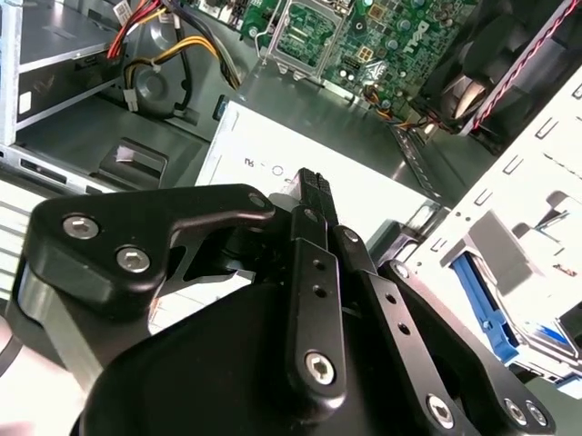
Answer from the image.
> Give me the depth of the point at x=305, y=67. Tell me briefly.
Along the camera's viewing axis, the point at x=305, y=67 is 29.3 cm out.
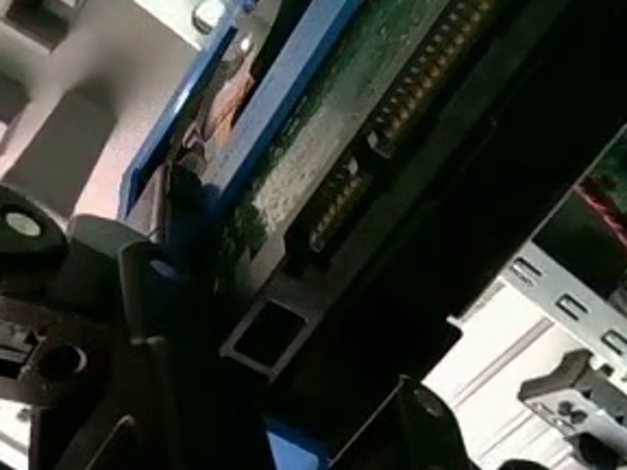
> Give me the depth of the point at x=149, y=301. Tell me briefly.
Along the camera's viewing axis, the point at x=149, y=301 is 10.8 cm out.
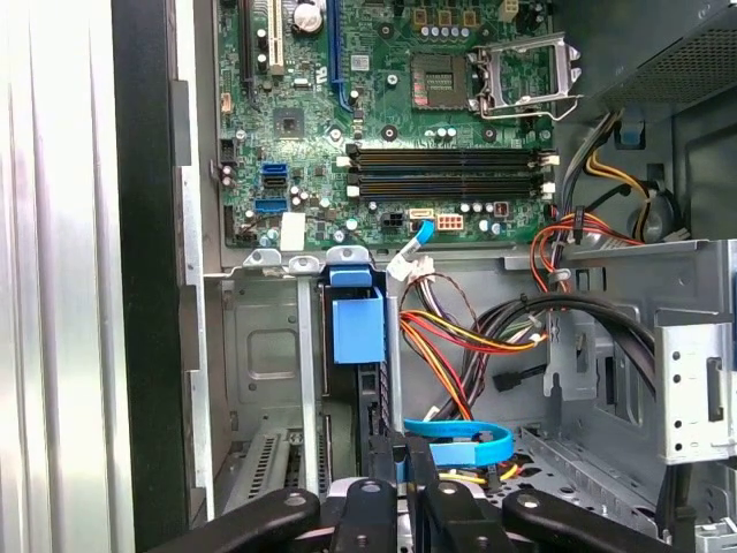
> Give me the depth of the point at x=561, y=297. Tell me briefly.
Along the camera's viewing axis, the point at x=561, y=297 is 28.8 cm out.
